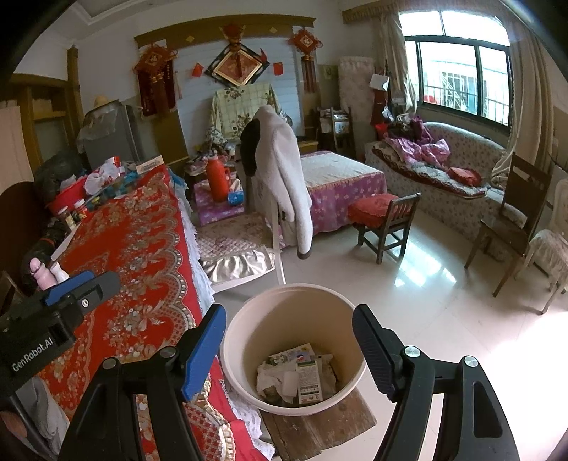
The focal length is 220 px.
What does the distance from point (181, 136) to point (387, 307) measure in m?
2.927

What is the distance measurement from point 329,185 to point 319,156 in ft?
2.638

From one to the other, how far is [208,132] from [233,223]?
2.000 meters

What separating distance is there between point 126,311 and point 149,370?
0.441m

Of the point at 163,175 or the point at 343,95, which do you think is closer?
the point at 163,175

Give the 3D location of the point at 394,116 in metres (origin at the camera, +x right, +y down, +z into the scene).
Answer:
(1.550, -1.936, 2.391)

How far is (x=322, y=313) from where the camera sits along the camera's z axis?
1.554 ft

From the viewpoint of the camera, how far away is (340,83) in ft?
8.464

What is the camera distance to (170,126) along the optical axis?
2.171 m

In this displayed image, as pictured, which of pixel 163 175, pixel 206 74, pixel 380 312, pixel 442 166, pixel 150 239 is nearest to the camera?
pixel 150 239

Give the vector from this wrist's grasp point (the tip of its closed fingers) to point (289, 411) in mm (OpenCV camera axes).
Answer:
(5, 199, 131)

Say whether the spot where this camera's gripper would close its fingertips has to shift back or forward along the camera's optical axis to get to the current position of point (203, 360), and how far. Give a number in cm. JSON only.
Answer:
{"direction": "back", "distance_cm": 4.7}

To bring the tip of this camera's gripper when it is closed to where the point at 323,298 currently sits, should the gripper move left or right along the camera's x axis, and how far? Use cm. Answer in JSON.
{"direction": "right", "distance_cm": 7.7}

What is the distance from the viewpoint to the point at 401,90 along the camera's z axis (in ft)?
7.031

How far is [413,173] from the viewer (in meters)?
1.834

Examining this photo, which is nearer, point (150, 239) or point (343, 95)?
point (150, 239)

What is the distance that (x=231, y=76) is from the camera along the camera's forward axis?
2145 mm

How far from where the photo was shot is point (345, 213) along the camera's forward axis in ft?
5.650

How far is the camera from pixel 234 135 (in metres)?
2.577

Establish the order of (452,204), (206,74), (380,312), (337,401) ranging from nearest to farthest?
(337,401) < (380,312) < (452,204) < (206,74)

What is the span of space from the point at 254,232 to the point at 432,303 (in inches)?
45.60

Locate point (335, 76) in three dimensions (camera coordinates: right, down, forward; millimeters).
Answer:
(805, -2838, 2614)

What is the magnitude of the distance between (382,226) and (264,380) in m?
1.140

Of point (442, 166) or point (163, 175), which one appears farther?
point (442, 166)

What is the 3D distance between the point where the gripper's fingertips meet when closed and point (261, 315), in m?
0.360

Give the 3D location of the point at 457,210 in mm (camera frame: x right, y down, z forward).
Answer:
(1550, -378, 1502)

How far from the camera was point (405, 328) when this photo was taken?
1040mm
